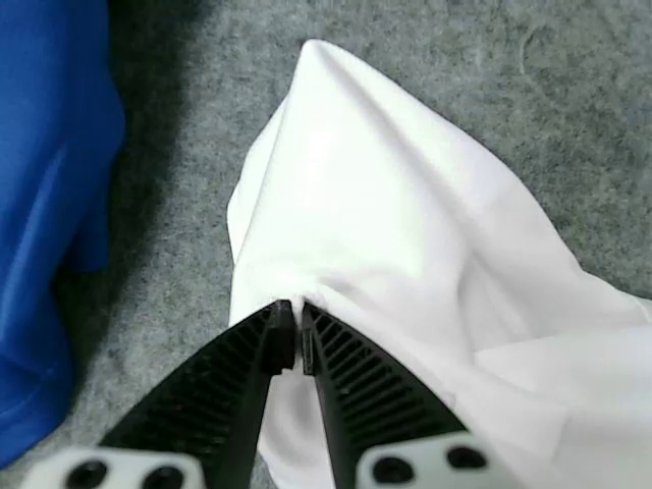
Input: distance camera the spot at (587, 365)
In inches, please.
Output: 4.9
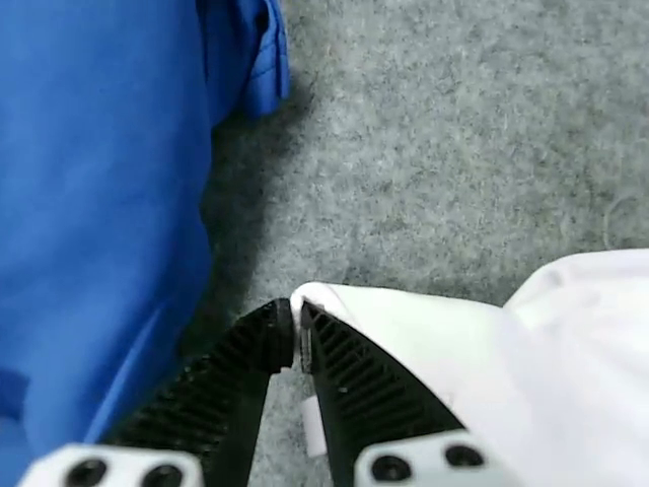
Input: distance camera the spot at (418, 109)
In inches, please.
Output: 5.8
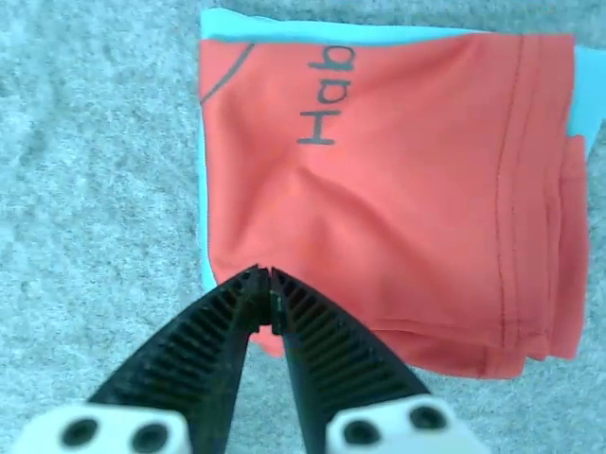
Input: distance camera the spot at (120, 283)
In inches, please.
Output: 9.0
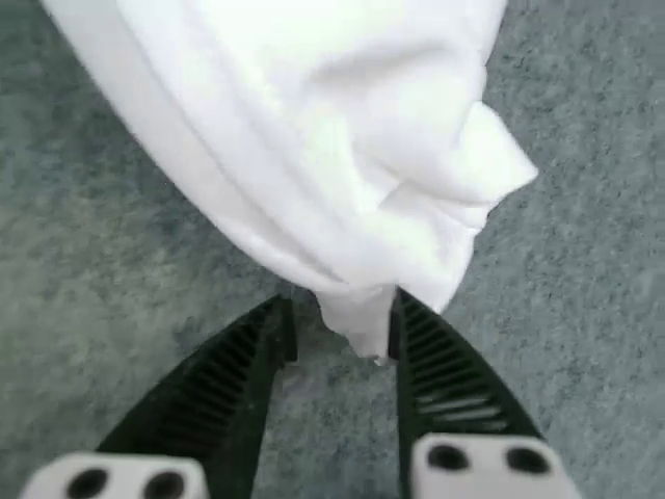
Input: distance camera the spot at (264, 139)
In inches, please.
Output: 4.7
